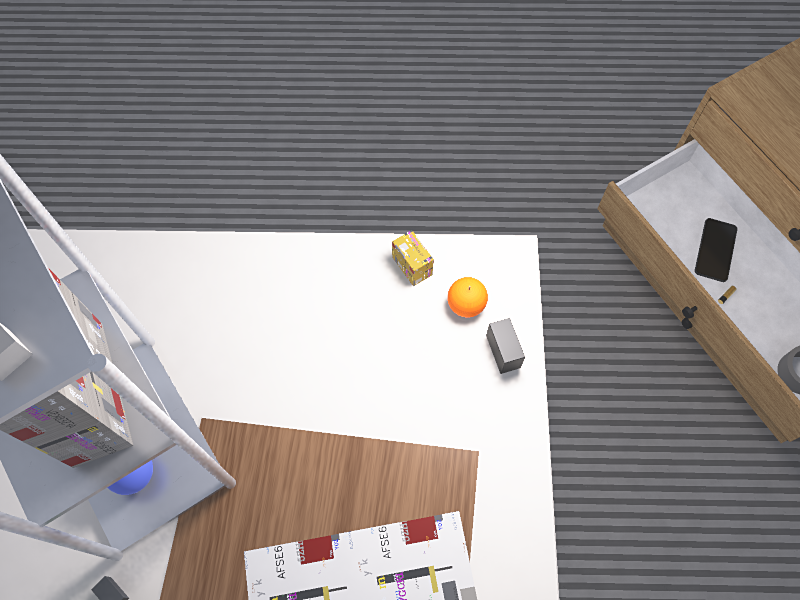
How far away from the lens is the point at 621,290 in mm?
2230

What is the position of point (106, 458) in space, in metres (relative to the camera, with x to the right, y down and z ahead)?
(-0.317, 0.171, 0.838)

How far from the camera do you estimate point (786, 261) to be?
178.2cm

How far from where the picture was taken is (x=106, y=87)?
253.0 centimetres

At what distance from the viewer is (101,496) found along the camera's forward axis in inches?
42.19

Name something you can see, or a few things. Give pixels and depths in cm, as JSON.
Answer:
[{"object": "box", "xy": [412, 258], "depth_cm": 116.6}]

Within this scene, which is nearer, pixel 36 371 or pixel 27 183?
pixel 36 371

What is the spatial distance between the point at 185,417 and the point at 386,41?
1829 millimetres

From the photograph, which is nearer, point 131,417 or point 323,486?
point 131,417

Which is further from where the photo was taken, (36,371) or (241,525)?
(241,525)

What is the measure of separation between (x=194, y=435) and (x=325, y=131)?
1.535 metres

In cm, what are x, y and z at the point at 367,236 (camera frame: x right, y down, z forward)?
(-5.2, -10.2, 124.5)

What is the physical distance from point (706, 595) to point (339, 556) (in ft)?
4.101

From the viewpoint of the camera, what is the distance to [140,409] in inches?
28.02

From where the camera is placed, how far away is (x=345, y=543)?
3.455 ft

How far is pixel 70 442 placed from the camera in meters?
0.768

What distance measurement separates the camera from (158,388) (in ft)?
3.719

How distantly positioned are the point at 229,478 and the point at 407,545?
0.257 meters
